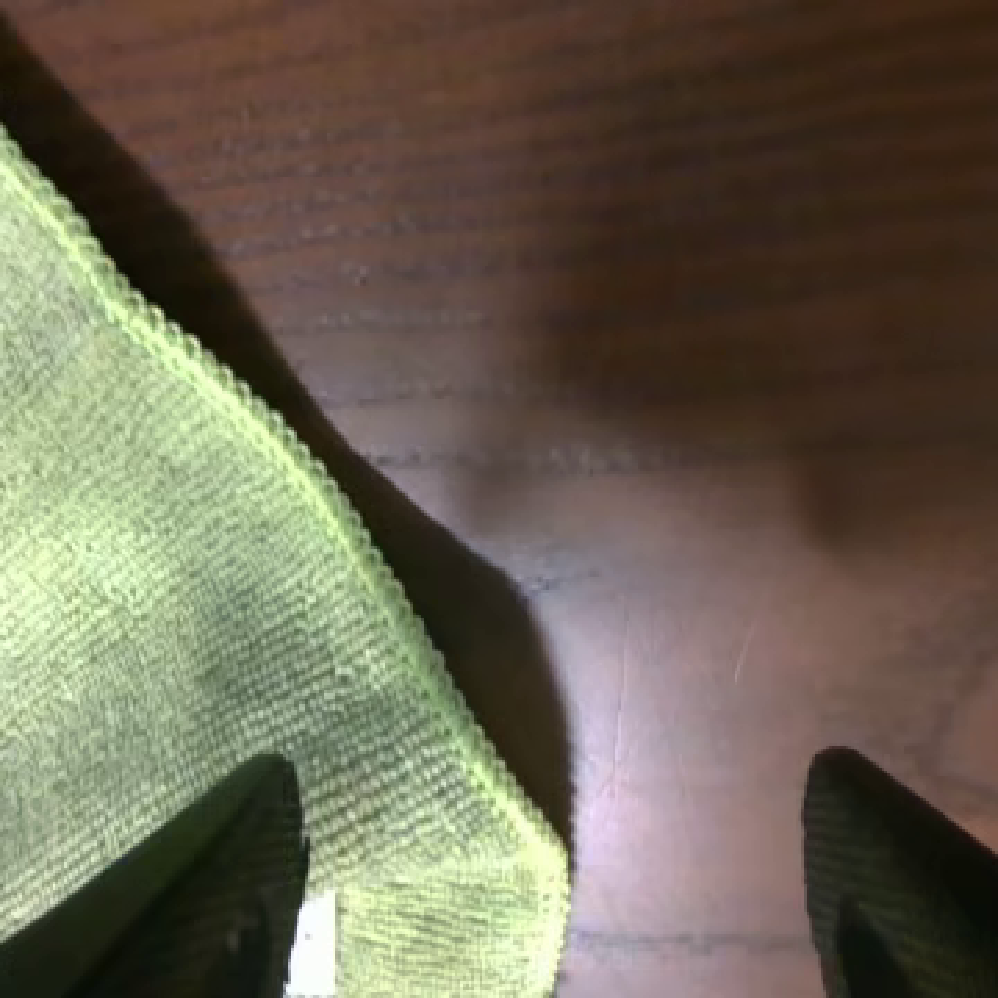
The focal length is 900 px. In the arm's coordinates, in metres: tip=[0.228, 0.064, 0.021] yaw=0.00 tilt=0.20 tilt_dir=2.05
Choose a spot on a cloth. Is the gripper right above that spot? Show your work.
Cloth: at (34, 600)
Where the gripper would land: (564, 676)
Offset right in the picture ≈ -0.076 m
Offset up in the picture ≈ 0.010 m
Picture right, in the arm's axes = (cos(yaw), sin(yaw)) = (cos(0.00), sin(0.00)) = (1.000, 0.000)
Picture up, in the arm's axes = (-sin(yaw), cos(yaw)) = (0.000, 1.000)
Move = offset right · picture right + offset up · picture up = -0.076 · (1.000, 0.000) + 0.010 · (0.000, 1.000) = (-0.076, 0.010) m
New position = tip + move = (0.228, 0.064) + (-0.076, 0.010) = (0.152, 0.074) m
Length of the move = √((-0.076)² + 0.010²) = 0.077 m
Lined up (within 0.02 m)? 0.077 ≥ 0.02, so no
